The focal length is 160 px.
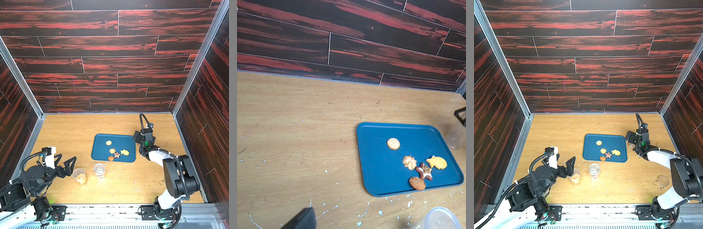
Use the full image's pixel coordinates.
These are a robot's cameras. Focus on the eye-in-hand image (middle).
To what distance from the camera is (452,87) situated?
817 millimetres

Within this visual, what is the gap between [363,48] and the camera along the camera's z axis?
0.60 meters

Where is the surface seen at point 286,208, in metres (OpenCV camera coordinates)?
(-0.116, 0.165, 0.322)

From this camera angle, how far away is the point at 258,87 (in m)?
0.55

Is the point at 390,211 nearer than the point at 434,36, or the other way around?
the point at 390,211

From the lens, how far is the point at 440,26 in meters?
0.58

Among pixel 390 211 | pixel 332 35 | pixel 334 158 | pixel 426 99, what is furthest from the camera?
pixel 426 99

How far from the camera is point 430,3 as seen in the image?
0.52 metres

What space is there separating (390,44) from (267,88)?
16.96 inches

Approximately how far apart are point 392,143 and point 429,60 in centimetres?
44.4

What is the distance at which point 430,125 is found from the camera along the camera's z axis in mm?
534

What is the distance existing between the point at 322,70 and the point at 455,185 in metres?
0.56

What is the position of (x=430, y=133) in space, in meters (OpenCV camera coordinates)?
(0.281, 0.064, 0.520)

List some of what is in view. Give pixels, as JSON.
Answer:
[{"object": "clear jar", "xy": [457, 136]}]

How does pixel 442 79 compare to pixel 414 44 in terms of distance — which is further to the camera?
pixel 442 79

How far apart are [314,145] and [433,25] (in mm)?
580

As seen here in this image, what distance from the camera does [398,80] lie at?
0.72 metres

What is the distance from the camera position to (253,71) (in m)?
0.60
